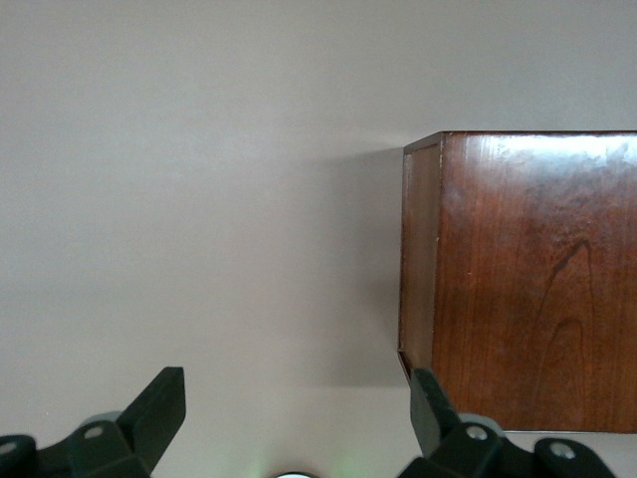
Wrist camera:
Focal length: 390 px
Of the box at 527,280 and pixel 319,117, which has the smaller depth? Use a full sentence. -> Of the box at 527,280 and pixel 319,117, the shallower in depth is the box at 527,280.
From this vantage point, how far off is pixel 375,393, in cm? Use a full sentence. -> In camera coordinates, pixel 375,393 has a depth of 67.4 centimeters.
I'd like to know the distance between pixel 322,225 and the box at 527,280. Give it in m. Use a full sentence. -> Going straight from pixel 322,225 to the box at 527,280 covers 0.313 meters.
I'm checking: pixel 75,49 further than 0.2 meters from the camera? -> Yes
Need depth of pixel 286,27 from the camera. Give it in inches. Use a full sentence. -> Pixel 286,27 appears at a camera distance of 23.0 inches.
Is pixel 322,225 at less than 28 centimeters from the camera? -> No
